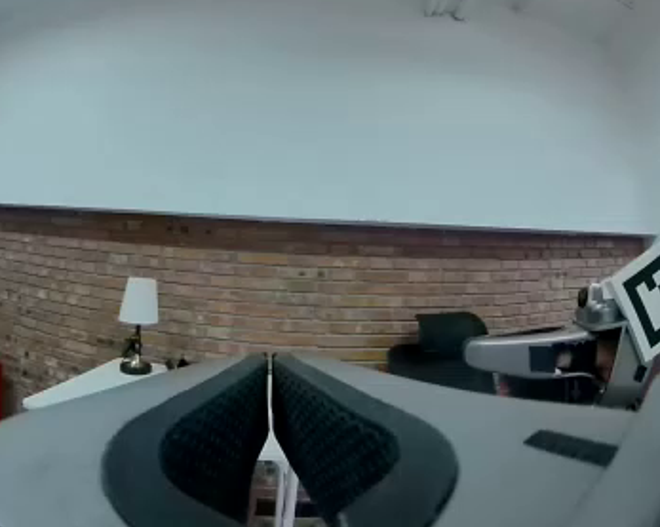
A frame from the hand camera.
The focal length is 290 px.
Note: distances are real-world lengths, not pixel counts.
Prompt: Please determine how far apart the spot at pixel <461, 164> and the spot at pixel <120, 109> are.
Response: 1712mm

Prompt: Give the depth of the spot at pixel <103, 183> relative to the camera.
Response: 1019mm

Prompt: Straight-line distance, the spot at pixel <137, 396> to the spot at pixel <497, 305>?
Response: 1664mm

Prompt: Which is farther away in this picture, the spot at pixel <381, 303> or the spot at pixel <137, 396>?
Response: The spot at pixel <381, 303>

